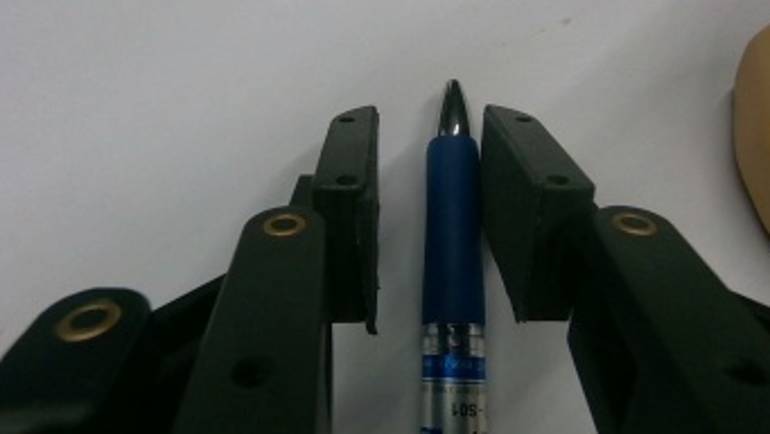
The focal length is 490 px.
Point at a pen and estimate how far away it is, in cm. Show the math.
Position in the image: (452, 240)
Edges: (425, 261), (482, 261)
Size in the image = 482 - 425 = 57 px
Actual size: about 1.1 cm
Distance from the camera = focal length * actual size / size in the image = 490 * 1.1 / 57 = 9.5 cm
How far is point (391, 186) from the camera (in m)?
0.112
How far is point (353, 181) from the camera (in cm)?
7.8
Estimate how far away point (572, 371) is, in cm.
9.6
